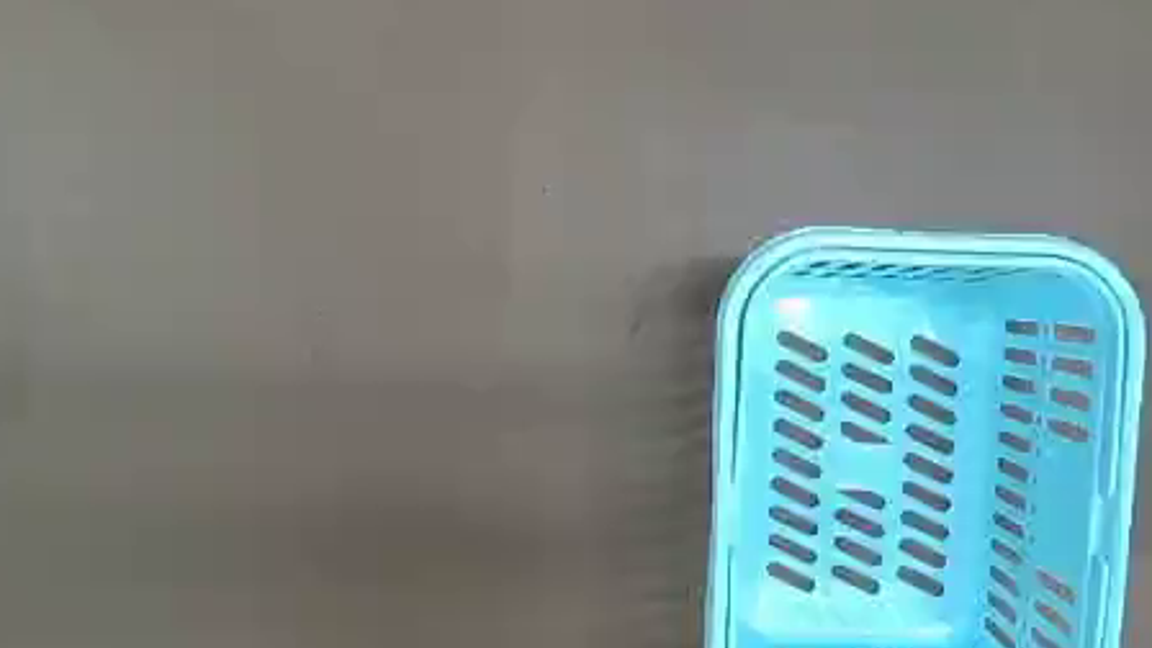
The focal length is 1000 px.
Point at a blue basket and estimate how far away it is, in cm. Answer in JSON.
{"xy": [932, 392], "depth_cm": 61.7}
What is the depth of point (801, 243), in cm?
45.5
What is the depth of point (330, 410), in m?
0.615
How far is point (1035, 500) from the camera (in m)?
0.552
